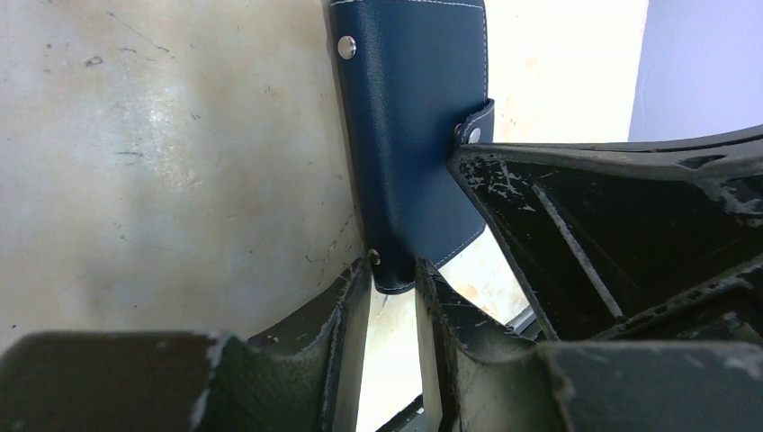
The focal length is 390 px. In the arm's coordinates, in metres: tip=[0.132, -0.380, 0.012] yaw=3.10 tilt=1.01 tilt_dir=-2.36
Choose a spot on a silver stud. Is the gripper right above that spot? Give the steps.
Silver stud: pixel (345, 45)
Where the gripper would land: (387, 266)
Gap right in the image ≈ -0.019 m
Gap up in the image ≈ 0.076 m
Image right, in the arm's axes = (cos(yaw), sin(yaw)) = (cos(3.10), sin(3.10)) = (-0.999, 0.042)
Image up, in the arm's axes = (-sin(yaw), cos(yaw)) = (-0.042, -0.999)
Move = gap right · image right + gap up · image up = -0.019 · (-0.999, 0.042) + 0.076 · (-0.042, -0.999) = (0.016, -0.077) m
New position = tip + move = (0.132, -0.380) + (0.016, -0.077) = (0.148, -0.457) m
Length of the move = √(0.016² + (-0.077)²) = 0.079 m
Lined up (within 0.02 m)? 0.079 ≥ 0.02, so no
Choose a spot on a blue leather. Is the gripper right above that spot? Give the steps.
Blue leather: pixel (414, 74)
Where the gripper would land: (387, 266)
Gap right in the image ≈ 0.007 m
Gap up in the image ≈ 0.070 m
Image right, in the arm's axes = (cos(yaw), sin(yaw)) = (cos(3.10), sin(3.10)) = (-0.999, 0.042)
Image up, in the arm's axes = (-sin(yaw), cos(yaw)) = (-0.042, -0.999)
Move = gap right · image right + gap up · image up = 0.007 · (-0.999, 0.042) + 0.070 · (-0.042, -0.999) = (-0.010, -0.070) m
New position = tip + move = (0.132, -0.380) + (-0.010, -0.070) = (0.122, -0.450) m
Length of the move = √((-0.010)² + (-0.070)²) = 0.071 m
Lined up (within 0.02 m)? 0.071 ≥ 0.02, so no
